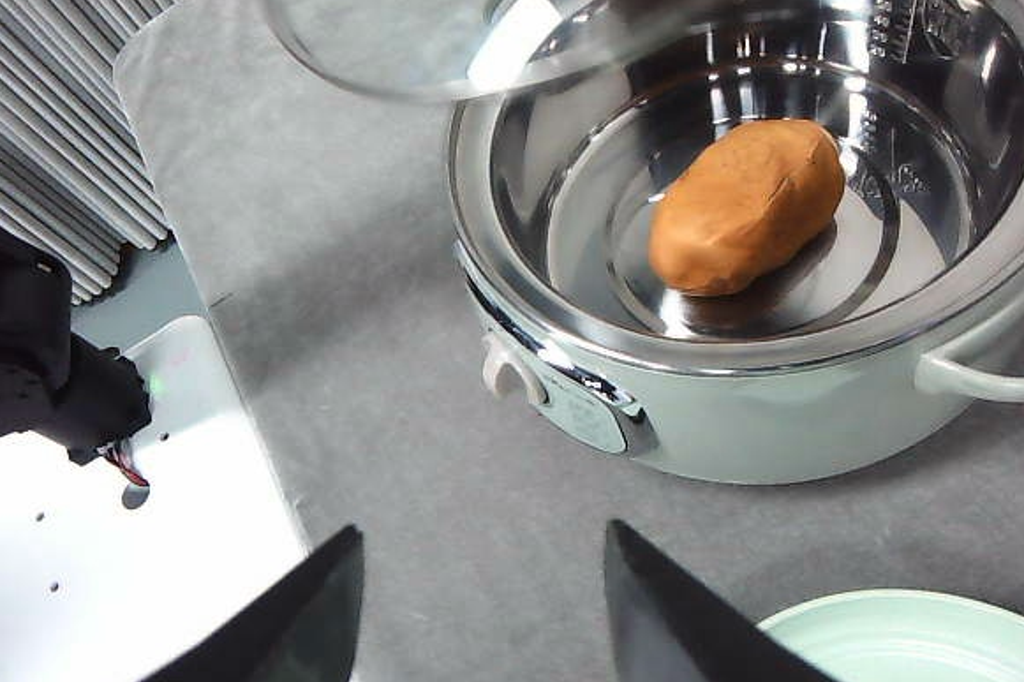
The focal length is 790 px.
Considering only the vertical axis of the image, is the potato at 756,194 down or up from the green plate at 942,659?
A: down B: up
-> B
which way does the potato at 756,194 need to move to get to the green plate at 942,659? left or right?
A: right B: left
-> A
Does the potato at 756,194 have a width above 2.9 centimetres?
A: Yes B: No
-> A
